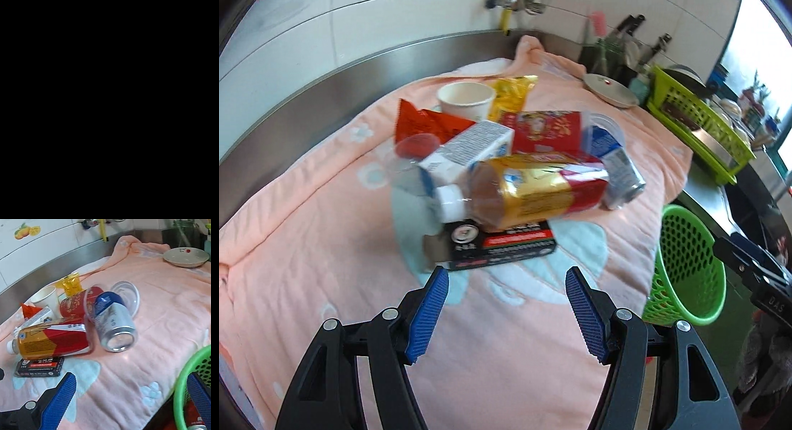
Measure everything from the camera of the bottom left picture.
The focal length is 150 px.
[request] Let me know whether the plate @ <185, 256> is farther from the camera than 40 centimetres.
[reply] yes
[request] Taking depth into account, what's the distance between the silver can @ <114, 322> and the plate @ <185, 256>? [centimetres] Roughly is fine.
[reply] around 49 centimetres
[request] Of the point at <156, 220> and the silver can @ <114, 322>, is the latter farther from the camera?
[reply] no
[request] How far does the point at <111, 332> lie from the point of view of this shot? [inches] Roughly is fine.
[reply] around 9 inches
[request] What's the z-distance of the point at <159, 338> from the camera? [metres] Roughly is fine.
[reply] around 0.27 metres
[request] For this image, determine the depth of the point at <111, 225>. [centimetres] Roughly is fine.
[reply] around 61 centimetres
